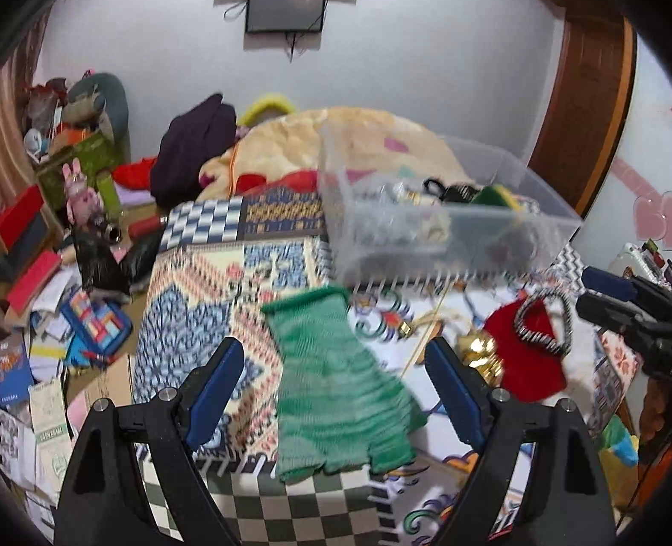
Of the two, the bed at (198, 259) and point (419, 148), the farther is point (419, 148).
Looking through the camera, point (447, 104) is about 138.5 cm away.
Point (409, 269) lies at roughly 19.0 cm from the camera.
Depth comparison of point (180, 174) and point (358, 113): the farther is point (358, 113).
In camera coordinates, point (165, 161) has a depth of 59.5 cm.
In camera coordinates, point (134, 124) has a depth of 103.0 cm.
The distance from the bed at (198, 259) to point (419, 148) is 25.9 cm.
